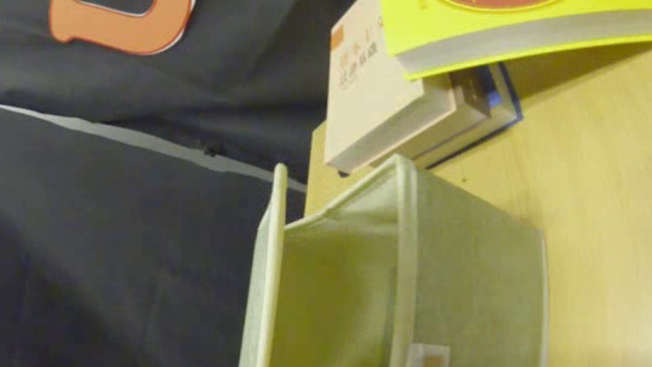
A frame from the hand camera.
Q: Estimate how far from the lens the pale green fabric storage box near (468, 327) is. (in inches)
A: 7.7 in from the camera.
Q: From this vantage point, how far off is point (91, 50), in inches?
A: Roughly 28.3 in from the viewpoint.
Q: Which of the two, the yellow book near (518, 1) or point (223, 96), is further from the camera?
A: Point (223, 96) is the farther one.
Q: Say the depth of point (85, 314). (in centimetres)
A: Point (85, 314) sits about 82.2 cm away.
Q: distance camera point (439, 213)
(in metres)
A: The camera is 0.216 m from point (439, 213).
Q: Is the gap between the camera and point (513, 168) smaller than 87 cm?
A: yes
